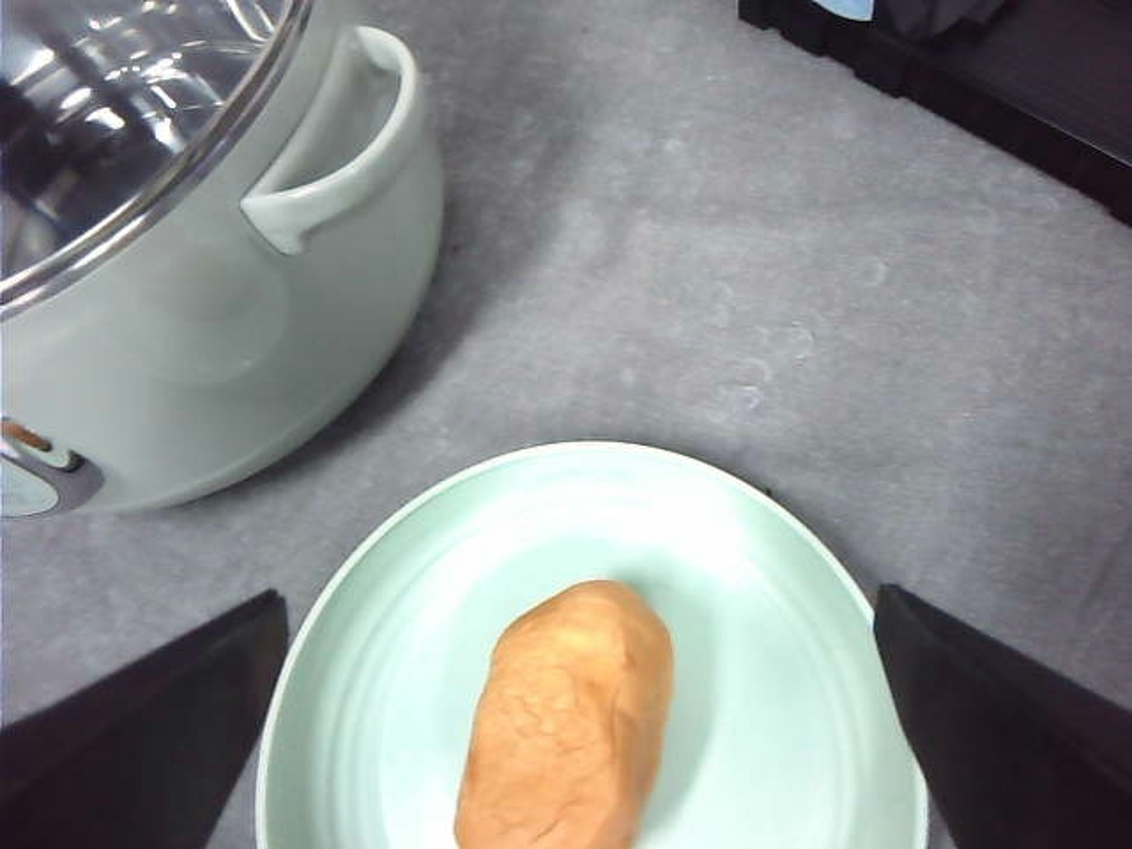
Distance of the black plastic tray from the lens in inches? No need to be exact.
13 inches

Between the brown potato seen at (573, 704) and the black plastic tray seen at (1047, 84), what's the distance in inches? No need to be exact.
13 inches

